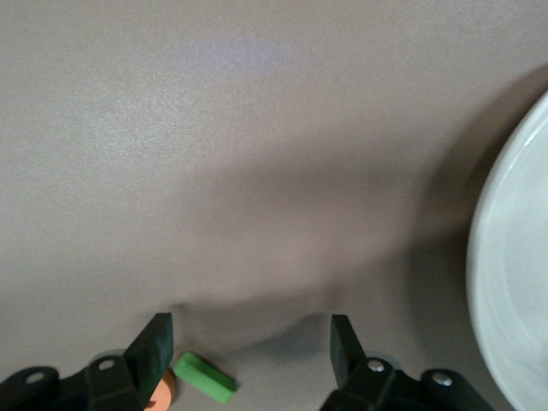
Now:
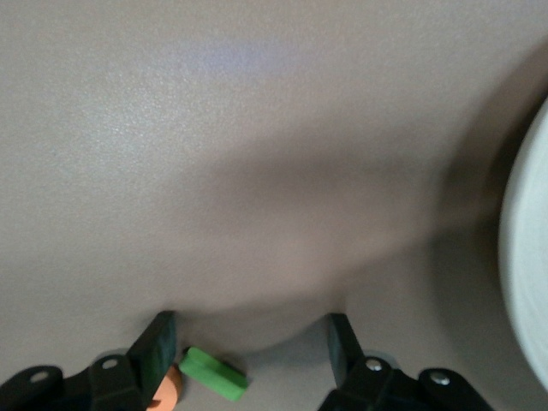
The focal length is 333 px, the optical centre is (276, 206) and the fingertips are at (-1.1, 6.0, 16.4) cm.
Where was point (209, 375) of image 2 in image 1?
[201, 379]
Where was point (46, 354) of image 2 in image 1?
[43, 355]
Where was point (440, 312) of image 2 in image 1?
[414, 315]
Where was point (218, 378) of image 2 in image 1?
[210, 382]
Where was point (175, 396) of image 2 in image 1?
[169, 397]
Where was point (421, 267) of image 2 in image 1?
[400, 271]
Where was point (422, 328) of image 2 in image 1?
[398, 330]
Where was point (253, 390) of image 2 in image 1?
[242, 393]
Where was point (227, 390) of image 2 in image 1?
[217, 392]
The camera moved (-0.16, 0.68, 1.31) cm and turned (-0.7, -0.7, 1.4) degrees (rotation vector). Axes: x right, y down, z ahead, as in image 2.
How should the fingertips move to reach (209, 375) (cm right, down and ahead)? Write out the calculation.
Match in image 1: (201, 379)
Lens distortion: small
Without the rotation = (201, 379) rotated by (0.7, 0.7, -1.4) degrees = (210, 375)
Disparity in x = 210 - 209 = 1 px, too small to triangulate
Depth by eye: about 14.7 cm
Right of the camera = (x - centre x) * depth / focal length = (209 - 276) * 14.7 / 333 = -3.0 cm
Down from the camera = (y - centre y) * depth / focal length = (375 - 206) * 14.7 / 333 = 7.5 cm
Offset = (right, down, depth) - fingertips = (-3.0, 7.5, 14.7) - (-1.1, 6.0, 16.4) = (-1.9, 1.5, -1.7) cm
Would closing now pinch that exact spot? maybe
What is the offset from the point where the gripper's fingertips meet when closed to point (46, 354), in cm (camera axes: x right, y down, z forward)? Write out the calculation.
Match in image 1: (43, 355)
Lens distortion: small, but the parallax is too slight for a reliable depth
Depth by eye: about 15.5 cm
Right of the camera = (x - centre x) * depth / focal length = (46 - 276) * 15.5 / 333 = -10.7 cm
Down from the camera = (y - centre y) * depth / focal length = (354 - 206) * 15.5 / 333 = 6.9 cm
Offset = (right, down, depth) - fingertips = (-10.7, 6.9, 15.5) - (-1.1, 6.0, 16.4) = (-9.6, 0.9, -0.9) cm
Would closing now pinch that exact spot? no
